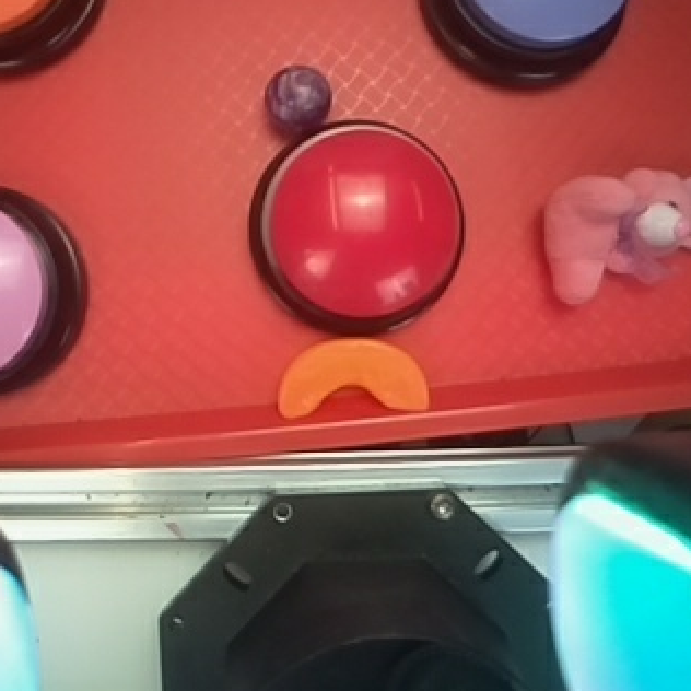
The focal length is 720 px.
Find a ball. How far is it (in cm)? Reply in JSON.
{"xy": [296, 97], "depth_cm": 27.7}
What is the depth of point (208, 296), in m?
0.296
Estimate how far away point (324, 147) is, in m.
0.273
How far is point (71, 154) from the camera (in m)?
0.298
